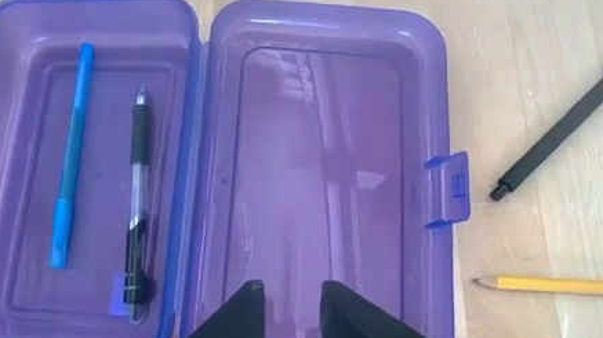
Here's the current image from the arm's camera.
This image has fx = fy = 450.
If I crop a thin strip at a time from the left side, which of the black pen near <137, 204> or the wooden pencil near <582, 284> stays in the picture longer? the wooden pencil
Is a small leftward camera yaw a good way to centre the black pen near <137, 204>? yes
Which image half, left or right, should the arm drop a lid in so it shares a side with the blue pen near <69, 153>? left
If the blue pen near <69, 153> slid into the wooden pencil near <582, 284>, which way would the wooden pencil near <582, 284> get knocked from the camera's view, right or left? right
